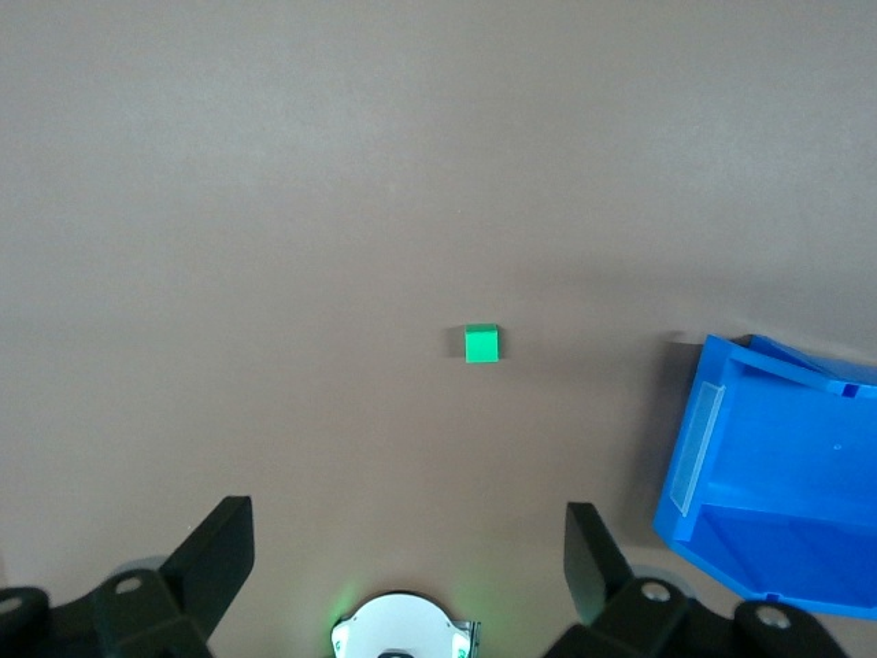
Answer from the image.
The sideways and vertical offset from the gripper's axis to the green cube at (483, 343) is 5.3 centimeters right and 1.6 centimeters up.
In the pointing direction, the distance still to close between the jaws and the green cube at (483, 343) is 41.8 centimeters.
